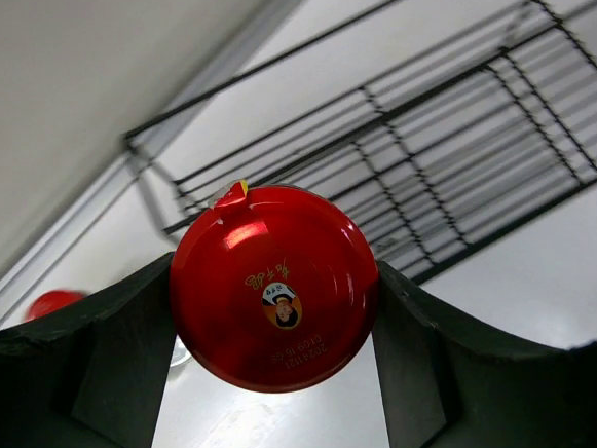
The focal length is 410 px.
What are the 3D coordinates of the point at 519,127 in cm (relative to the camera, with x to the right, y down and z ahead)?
(29.1, -12.7, 53.0)

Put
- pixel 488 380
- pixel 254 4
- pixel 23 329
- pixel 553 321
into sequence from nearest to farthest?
pixel 488 380, pixel 23 329, pixel 553 321, pixel 254 4

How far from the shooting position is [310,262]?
0.122 m

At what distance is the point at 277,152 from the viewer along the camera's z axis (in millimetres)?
541

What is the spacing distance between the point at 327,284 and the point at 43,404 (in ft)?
0.256

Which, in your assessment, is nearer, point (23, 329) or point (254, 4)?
point (23, 329)

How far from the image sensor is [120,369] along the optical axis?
0.090 meters

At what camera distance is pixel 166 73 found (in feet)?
1.743

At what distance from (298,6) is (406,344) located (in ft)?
2.016

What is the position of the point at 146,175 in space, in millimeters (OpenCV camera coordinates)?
(-208, -67, 546)

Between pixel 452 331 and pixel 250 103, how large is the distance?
0.527 metres

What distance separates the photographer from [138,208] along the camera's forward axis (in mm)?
534

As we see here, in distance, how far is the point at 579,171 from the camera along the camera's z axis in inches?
20.28

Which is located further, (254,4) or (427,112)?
(254,4)

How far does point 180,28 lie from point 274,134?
0.175 meters

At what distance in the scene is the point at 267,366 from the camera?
0.124 meters

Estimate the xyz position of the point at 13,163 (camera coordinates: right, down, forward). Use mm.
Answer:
(-306, -65, 424)

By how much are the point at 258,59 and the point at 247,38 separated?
0.046 m

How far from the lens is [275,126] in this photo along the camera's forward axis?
0.551 m

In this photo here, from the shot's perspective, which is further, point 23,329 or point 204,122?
point 204,122

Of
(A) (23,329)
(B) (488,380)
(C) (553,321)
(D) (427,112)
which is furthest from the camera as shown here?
(D) (427,112)

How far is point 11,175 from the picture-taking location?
1.417ft

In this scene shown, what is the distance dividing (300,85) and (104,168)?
0.299 metres
